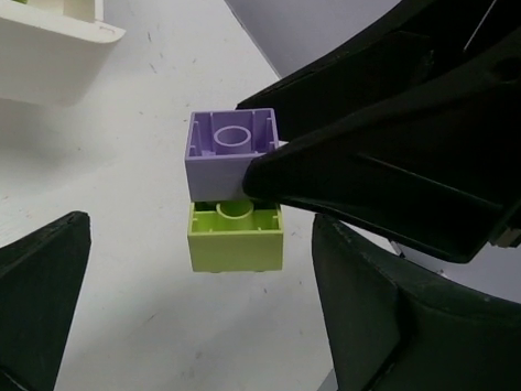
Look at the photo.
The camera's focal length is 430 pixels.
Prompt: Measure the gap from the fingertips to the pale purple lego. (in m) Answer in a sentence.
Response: The straight-line distance between the gripper tips and the pale purple lego is 0.032 metres.

